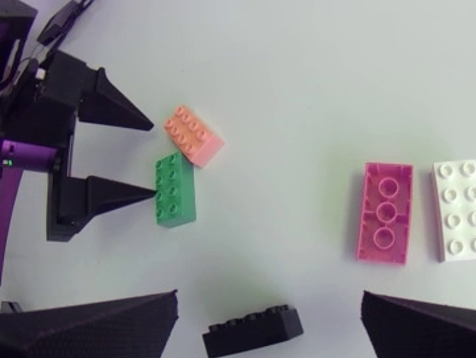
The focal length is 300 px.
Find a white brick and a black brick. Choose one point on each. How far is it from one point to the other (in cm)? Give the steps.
White brick: at (462, 206), depth ≈ 15.7 cm
Black brick: at (253, 332), depth ≈ 18.3 cm
Difference across the image ≈ 15.0 cm
Depth difference = 18.3 - 15.7 = 2.6 cm
Total distance = sqrt(difference across the image^2 + depth difference^2) = sqrt(15.0^2 + 2.6^2) = 15.2 cm
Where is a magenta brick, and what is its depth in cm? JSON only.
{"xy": [386, 213], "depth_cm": 18.1}
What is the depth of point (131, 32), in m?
0.41
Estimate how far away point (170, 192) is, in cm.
25.2
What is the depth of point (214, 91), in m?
0.28
